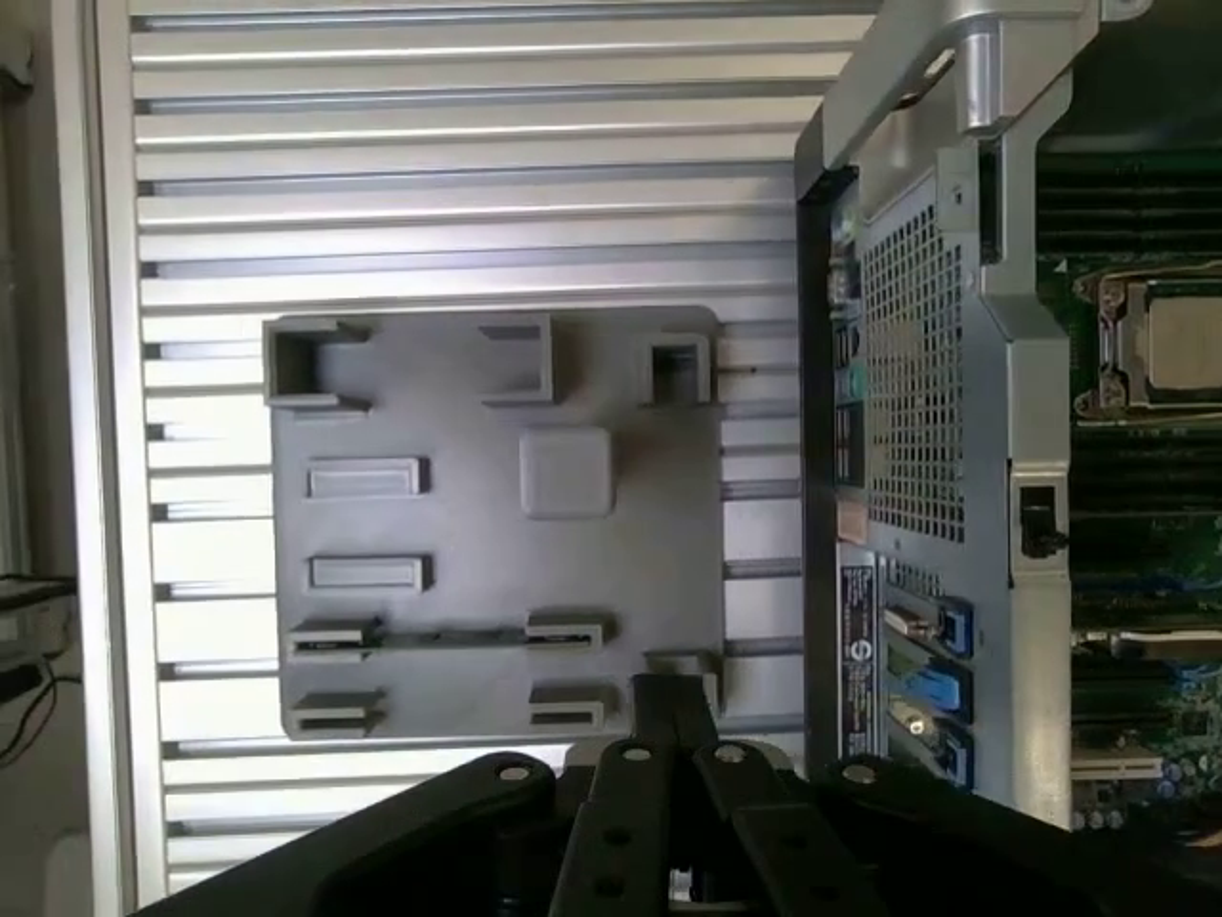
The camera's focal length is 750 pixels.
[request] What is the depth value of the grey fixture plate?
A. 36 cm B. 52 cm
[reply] A.
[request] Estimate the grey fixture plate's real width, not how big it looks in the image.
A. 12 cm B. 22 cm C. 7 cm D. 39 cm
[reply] B.
